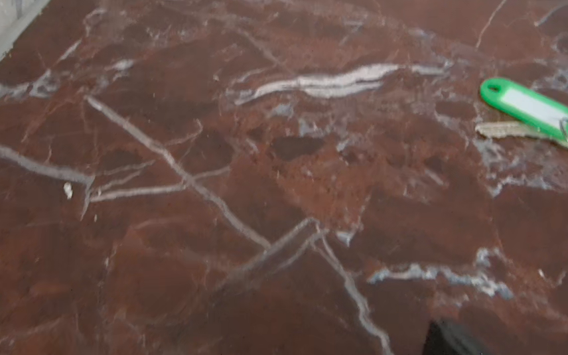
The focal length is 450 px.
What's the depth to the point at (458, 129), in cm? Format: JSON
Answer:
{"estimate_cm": 25.6}
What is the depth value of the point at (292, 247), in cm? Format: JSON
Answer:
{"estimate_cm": 21.4}
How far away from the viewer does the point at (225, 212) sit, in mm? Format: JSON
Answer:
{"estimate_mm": 221}
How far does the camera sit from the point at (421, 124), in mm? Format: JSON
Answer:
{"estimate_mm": 256}
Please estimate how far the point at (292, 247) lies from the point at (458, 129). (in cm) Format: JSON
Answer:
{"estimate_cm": 11.1}
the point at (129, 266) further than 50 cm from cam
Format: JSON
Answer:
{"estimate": false}
